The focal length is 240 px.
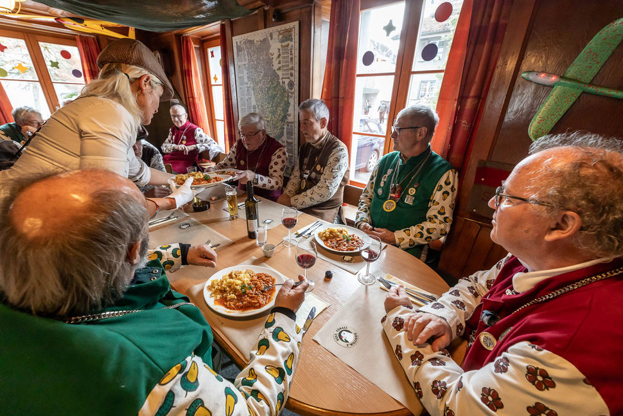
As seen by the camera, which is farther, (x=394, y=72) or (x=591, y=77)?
(x=394, y=72)

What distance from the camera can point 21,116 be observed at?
10.3 feet

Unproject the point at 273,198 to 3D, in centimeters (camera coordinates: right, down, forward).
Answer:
(-42, -11, 266)

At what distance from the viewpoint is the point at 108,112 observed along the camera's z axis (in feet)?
4.10

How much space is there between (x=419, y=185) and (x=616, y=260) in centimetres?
123

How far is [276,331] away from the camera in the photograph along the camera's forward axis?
0.84m

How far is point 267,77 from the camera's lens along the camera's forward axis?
337 cm

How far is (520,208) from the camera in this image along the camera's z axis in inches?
29.6

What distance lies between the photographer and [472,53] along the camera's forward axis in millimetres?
1885

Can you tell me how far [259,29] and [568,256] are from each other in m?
3.91

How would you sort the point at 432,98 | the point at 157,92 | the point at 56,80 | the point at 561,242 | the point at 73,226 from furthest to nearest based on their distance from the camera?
the point at 56,80
the point at 432,98
the point at 157,92
the point at 561,242
the point at 73,226

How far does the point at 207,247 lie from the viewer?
1.28 m

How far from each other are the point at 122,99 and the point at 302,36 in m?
2.28

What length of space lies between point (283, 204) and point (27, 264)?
195 centimetres

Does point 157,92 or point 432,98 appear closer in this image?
point 157,92

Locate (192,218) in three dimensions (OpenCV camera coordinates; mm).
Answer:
(-887, 77, 1783)

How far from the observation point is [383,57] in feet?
8.53

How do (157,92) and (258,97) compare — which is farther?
(258,97)

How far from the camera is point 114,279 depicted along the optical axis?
60 cm

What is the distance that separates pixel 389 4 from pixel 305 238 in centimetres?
252

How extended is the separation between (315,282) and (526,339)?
0.76 metres

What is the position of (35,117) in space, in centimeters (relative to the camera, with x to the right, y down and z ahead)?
(-369, -120, 320)

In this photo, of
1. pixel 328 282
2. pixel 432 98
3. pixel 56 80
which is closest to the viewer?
pixel 328 282
